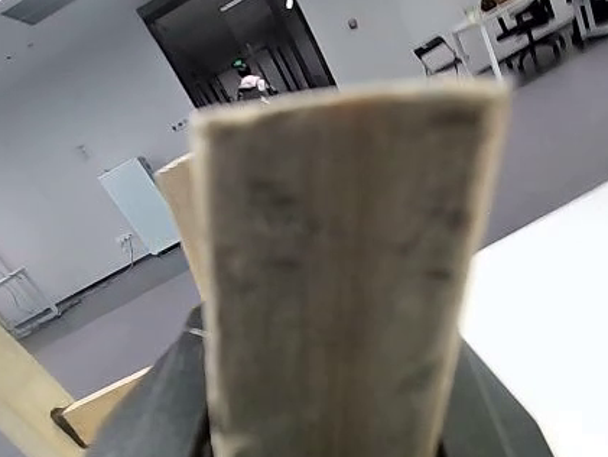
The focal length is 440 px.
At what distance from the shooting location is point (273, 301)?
5.0cm

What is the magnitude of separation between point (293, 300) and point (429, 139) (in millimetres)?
23

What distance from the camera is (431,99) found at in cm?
4.5

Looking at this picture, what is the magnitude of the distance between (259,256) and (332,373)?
0.054 ft

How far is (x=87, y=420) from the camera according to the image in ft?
0.81

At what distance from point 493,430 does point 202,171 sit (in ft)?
0.16

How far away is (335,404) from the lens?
0.168 ft

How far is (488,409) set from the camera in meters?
0.06

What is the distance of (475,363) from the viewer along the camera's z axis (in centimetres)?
6.5

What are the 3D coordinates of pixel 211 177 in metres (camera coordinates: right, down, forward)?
(-0.010, -0.005, 0.048)

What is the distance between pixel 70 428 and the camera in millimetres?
252

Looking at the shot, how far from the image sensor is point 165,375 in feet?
0.21

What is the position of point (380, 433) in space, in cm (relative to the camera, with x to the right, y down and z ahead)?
(0.9, 2.5, 5.1)

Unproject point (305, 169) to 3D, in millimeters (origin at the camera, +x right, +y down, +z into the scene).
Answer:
(0, -6, 47)

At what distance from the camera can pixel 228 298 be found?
0.05 m

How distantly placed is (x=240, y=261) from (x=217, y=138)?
0.01 m

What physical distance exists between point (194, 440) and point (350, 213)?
3.5 cm
